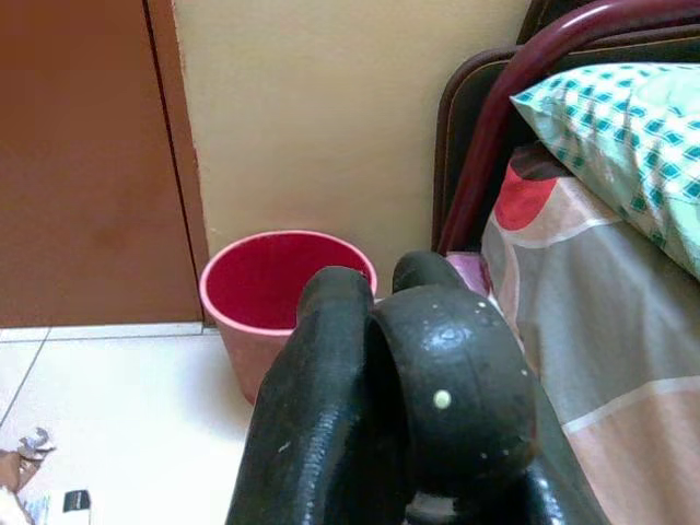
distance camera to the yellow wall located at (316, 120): 0.750 m.
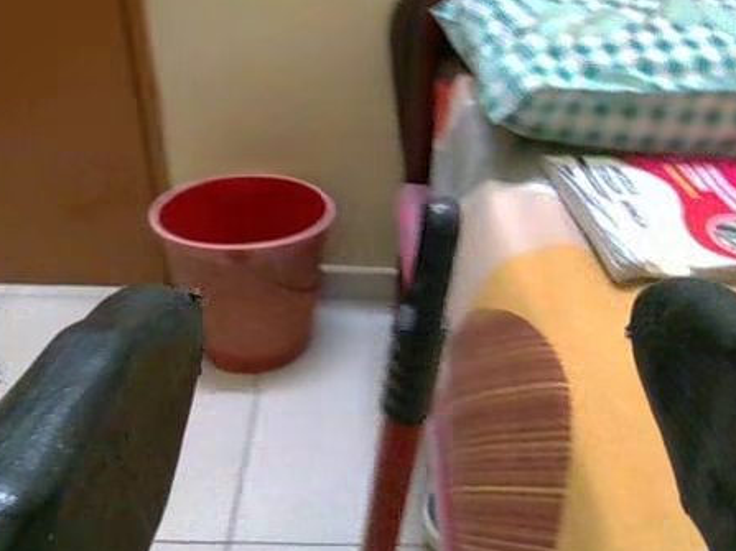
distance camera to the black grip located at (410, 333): 0.256 m.
